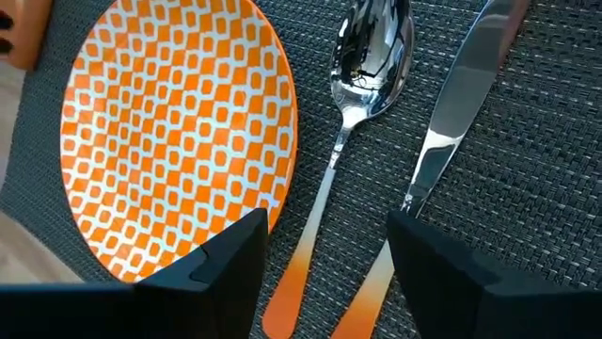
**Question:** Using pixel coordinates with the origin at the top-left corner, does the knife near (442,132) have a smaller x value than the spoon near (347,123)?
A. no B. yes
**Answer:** A

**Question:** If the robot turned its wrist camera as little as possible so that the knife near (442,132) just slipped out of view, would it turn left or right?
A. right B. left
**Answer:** B

